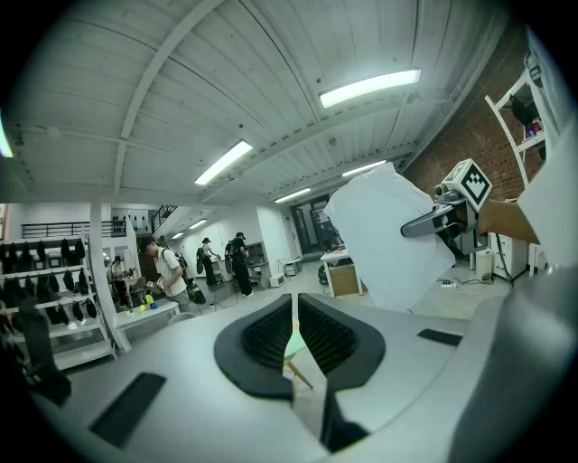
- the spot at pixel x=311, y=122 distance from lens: 182.3 cm
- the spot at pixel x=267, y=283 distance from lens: 362.5 cm
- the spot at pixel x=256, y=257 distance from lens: 394.8 cm
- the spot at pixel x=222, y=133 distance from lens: 160.0 cm
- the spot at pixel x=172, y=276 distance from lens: 134.2 cm
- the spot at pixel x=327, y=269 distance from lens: 225.4 cm
